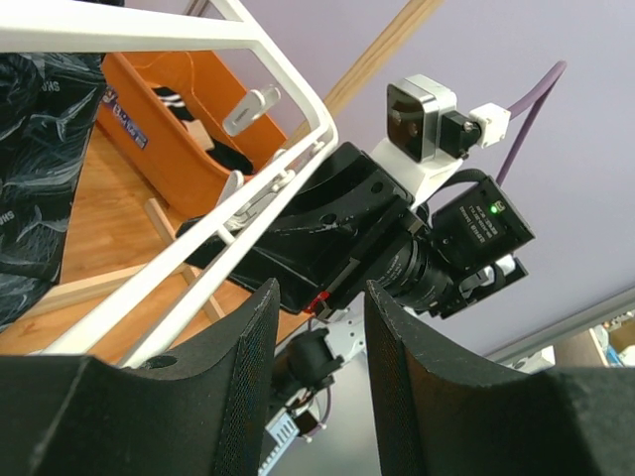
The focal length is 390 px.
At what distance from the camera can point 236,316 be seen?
0.105 m

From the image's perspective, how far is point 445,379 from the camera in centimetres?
6.2

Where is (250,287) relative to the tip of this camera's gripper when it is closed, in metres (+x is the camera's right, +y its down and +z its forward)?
(-0.041, 0.006, 0.075)

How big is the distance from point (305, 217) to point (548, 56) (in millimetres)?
645

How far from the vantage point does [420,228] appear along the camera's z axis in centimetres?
22.1

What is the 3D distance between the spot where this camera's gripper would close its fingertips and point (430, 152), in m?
0.130

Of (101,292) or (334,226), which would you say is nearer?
(334,226)

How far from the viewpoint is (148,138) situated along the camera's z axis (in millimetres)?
645

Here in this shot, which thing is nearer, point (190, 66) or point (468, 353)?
point (468, 353)

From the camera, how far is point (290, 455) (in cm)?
60.2

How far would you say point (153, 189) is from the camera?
28.19 inches

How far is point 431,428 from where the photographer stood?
0.197ft

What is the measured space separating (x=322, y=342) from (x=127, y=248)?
342 mm

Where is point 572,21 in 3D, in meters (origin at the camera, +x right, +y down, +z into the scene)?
(0.401, -0.354, 0.617)

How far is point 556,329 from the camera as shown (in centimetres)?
74.6

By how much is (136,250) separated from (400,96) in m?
0.532

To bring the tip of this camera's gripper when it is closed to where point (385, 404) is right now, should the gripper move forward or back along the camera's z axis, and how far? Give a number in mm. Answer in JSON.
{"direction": "back", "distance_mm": 50}

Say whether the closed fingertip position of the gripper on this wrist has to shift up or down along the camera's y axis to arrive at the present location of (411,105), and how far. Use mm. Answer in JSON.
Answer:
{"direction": "up", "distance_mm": 99}

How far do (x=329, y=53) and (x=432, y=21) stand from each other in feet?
0.675

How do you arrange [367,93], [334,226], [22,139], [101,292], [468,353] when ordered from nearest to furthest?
[468,353], [334,226], [22,139], [101,292], [367,93]

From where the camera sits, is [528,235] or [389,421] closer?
[389,421]

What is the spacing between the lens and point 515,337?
2.660 ft

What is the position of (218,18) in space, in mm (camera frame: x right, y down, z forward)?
(-237, -500, 860)

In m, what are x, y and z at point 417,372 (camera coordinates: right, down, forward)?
(0.017, 0.024, 0.071)

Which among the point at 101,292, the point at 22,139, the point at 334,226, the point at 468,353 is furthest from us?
the point at 101,292

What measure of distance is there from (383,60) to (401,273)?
0.274 meters

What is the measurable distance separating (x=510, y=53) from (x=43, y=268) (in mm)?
762
